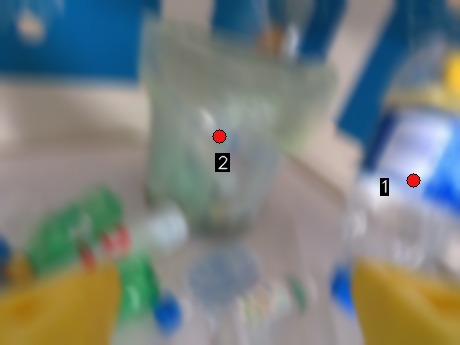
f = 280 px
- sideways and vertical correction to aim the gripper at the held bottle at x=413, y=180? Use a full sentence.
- The gripper is lined up with the held bottle at x=413, y=180 once it moves 0.089 m right and 0.008 m up.
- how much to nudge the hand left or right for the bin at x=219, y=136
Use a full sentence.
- Measured left/right from the fingertips, the bin at x=219, y=136 sits 0.017 m left.
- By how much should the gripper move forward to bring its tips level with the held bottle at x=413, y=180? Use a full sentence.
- The gripper's remaining advance to be level with the held bottle at x=413, y=180 is 0.055 m.
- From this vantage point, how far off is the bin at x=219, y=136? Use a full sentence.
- The depth at the bin at x=219, y=136 is 0.359 m.
